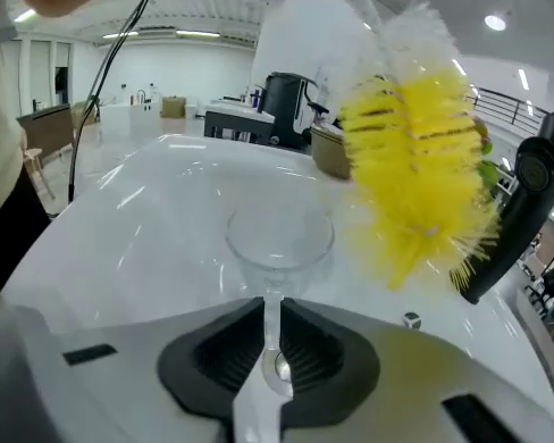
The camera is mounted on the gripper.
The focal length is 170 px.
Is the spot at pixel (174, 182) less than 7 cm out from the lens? No.
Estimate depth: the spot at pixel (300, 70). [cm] About 239.3 cm from the camera.
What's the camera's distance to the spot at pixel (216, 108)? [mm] Roughly 863 mm from the viewpoint.
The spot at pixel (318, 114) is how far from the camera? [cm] That's 112.5 cm.
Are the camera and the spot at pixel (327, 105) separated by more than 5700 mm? No.
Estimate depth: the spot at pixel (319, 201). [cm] 19.1 cm.
